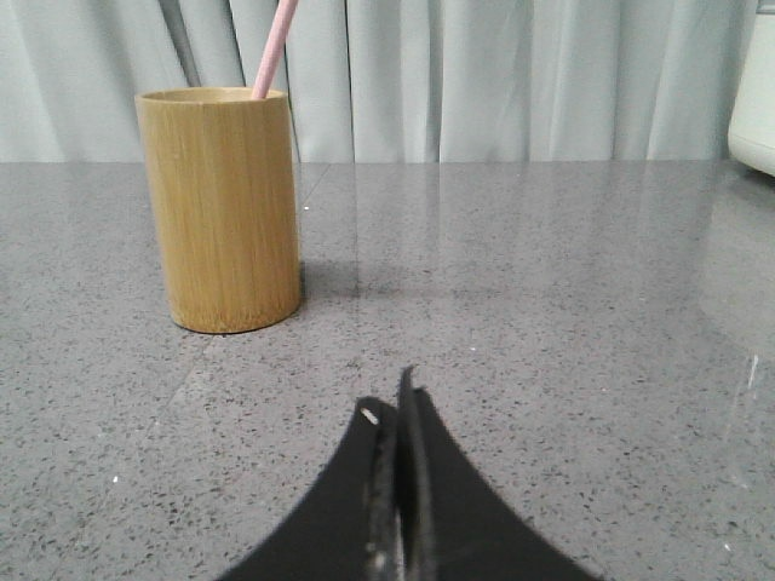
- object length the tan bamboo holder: 15.0 cm
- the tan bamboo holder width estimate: 7.6 cm
